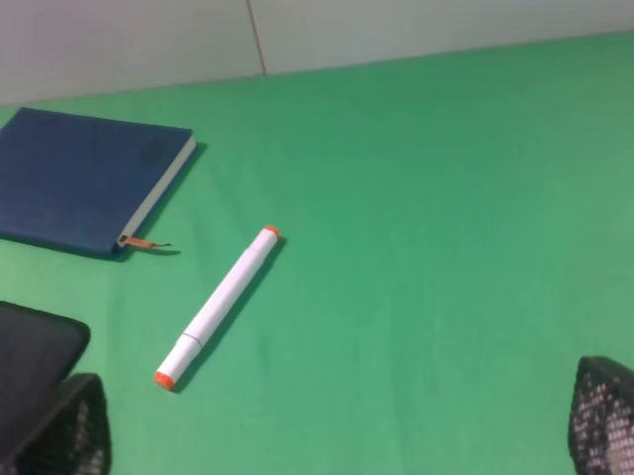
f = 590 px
Along the viewing direction, how far away is the surface at 270,366? Report lengths in cm. Number only.

41

Is the surface at 76,321 in excess of 64 centimeters from the lens? Return a boolean.

False

The surface at 255,371: more than 18 centimeters from the lens or not? Return a boolean.

True

